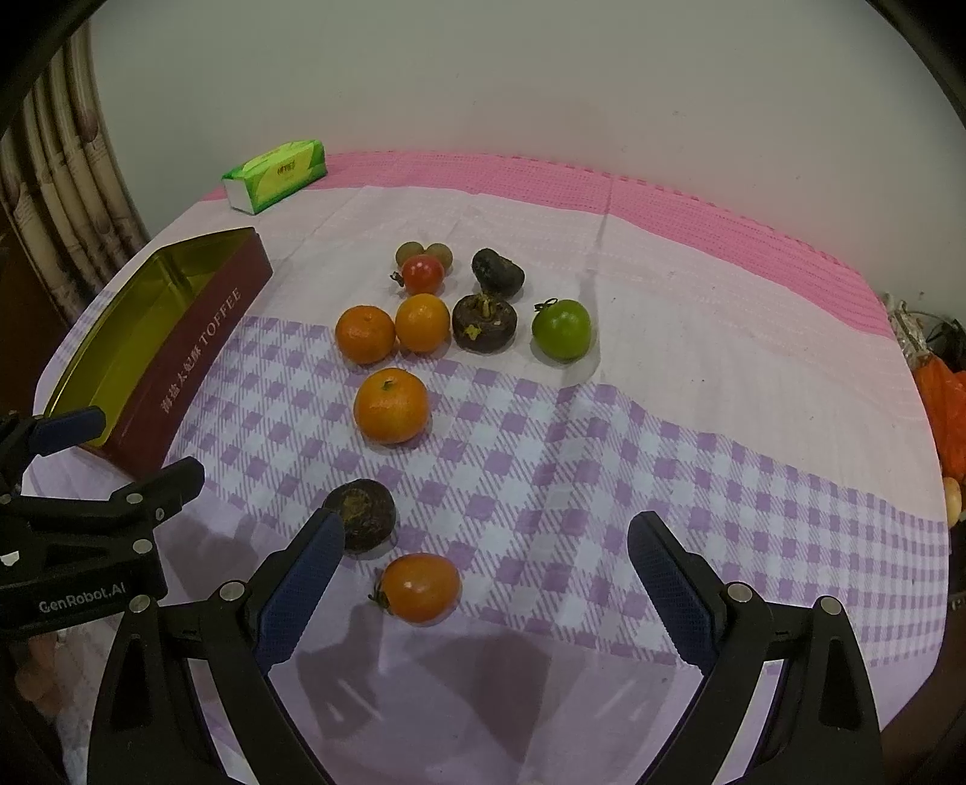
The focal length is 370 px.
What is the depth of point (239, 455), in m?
0.190
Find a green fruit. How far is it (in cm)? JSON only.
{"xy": [561, 322], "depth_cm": 21.4}
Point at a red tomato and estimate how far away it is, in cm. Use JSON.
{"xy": [421, 273], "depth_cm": 25.1}
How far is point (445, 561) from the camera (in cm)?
14.5
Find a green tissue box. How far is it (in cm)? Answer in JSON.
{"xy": [273, 176], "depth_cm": 36.6}
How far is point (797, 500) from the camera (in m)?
0.174
